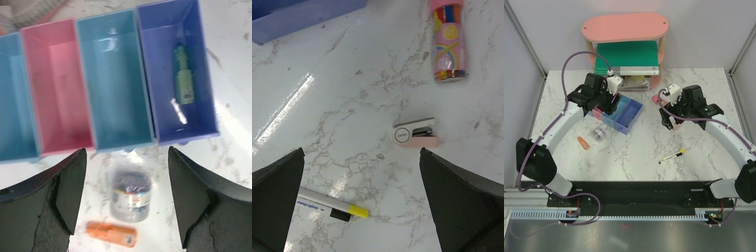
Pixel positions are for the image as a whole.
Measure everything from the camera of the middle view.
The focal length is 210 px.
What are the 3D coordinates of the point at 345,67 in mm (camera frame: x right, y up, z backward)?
(-48, 86, -299)

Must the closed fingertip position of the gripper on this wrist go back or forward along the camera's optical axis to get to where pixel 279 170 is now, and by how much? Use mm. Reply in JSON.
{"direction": "back", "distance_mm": 45}

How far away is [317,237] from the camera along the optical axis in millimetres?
312

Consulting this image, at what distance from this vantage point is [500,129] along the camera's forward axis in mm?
318

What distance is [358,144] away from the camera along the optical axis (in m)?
0.307

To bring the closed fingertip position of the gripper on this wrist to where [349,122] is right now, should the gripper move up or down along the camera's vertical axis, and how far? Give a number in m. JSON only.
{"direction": "up", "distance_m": 0.027}

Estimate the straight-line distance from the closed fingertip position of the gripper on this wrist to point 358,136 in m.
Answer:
0.159

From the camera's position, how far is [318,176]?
30.6 centimetres

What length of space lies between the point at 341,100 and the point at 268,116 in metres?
0.113

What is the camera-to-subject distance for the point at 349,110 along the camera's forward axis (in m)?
0.303

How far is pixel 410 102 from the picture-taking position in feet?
1.010

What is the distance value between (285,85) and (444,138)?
0.250 meters

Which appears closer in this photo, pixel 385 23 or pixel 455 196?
pixel 455 196

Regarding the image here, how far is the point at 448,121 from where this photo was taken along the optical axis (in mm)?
313

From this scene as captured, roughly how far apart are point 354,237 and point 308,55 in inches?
11.26

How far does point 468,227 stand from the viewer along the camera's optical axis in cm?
8.5

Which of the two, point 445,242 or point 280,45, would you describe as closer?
point 445,242

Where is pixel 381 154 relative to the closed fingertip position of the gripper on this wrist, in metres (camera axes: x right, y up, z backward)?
(0.016, -0.021, -0.161)

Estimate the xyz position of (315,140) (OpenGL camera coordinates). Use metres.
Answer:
(-0.094, -0.022, -0.303)

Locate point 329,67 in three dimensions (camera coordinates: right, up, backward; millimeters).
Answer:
(-71, 86, -297)

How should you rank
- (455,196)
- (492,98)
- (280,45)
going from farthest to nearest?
(492,98), (280,45), (455,196)

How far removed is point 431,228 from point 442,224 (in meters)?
0.239

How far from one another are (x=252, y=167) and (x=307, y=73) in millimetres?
166

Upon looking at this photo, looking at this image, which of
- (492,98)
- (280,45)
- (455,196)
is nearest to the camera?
(455,196)

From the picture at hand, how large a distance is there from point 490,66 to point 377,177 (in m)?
0.236

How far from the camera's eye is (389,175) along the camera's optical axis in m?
0.313
